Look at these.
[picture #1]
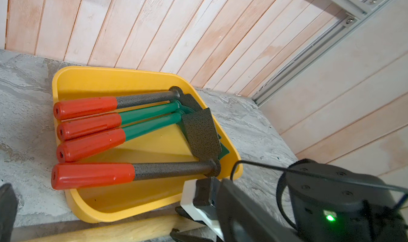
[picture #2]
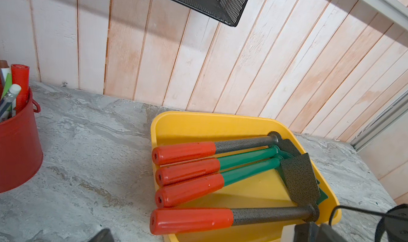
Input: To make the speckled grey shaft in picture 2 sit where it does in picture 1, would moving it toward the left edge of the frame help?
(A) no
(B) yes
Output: (B) yes
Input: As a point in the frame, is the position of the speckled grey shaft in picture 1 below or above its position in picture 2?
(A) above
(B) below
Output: (A) above
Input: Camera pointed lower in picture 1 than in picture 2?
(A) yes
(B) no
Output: (A) yes
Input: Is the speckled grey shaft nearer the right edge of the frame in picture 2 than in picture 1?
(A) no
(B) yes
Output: (B) yes
